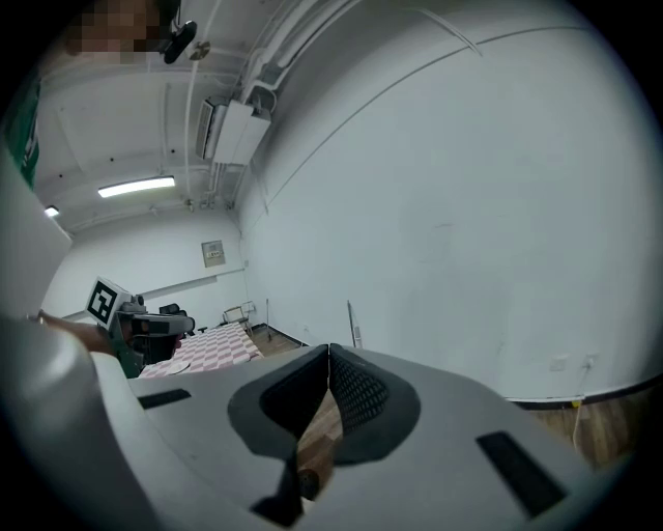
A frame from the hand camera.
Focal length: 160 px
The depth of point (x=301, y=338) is 211 cm.
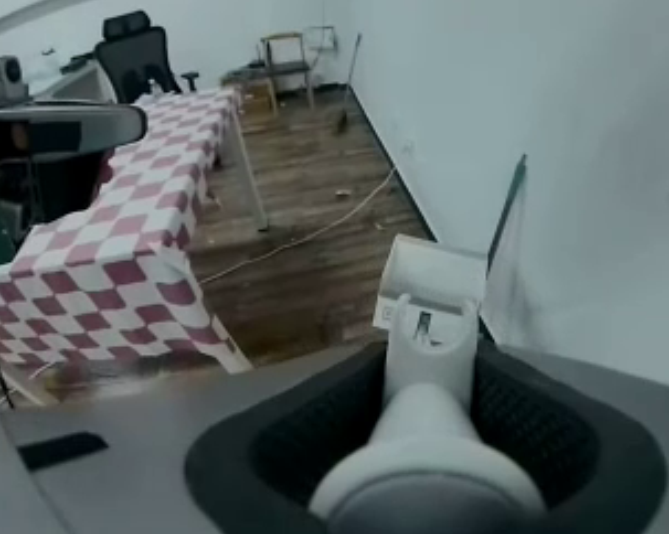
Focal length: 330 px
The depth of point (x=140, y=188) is 80 cm.
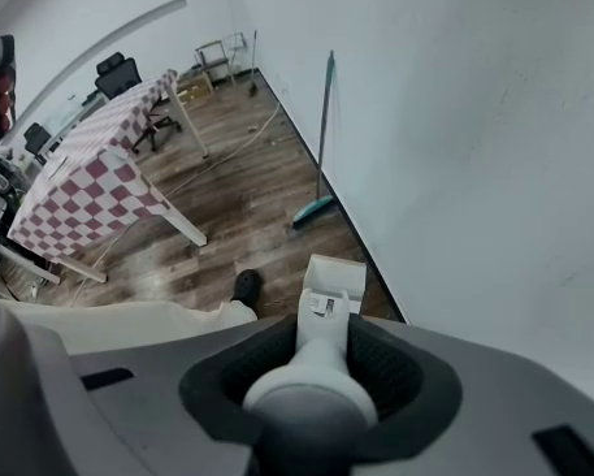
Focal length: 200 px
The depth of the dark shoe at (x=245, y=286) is 93 cm.
